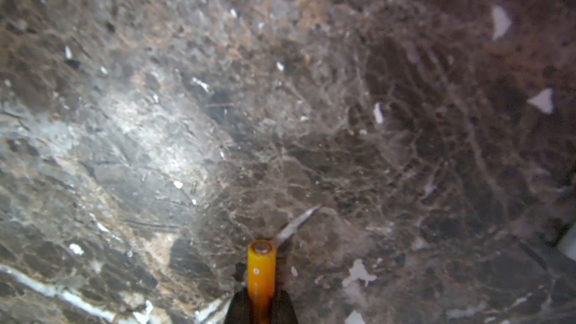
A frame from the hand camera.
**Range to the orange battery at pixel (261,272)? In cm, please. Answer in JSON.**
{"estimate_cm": 9}

